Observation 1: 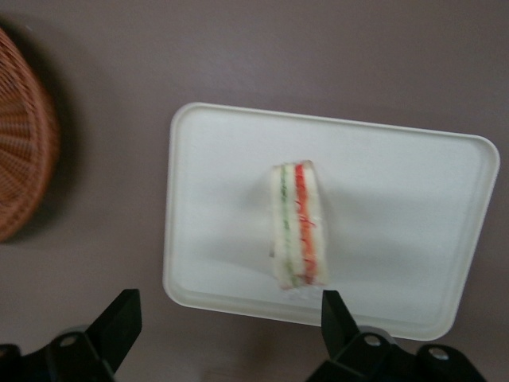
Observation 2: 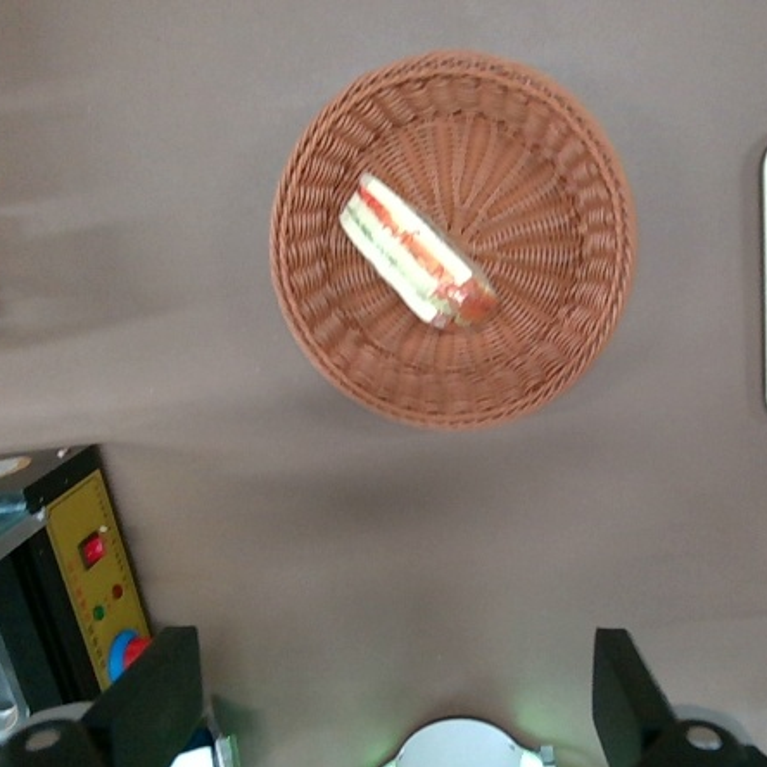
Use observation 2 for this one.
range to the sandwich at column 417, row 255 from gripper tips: 372 mm.
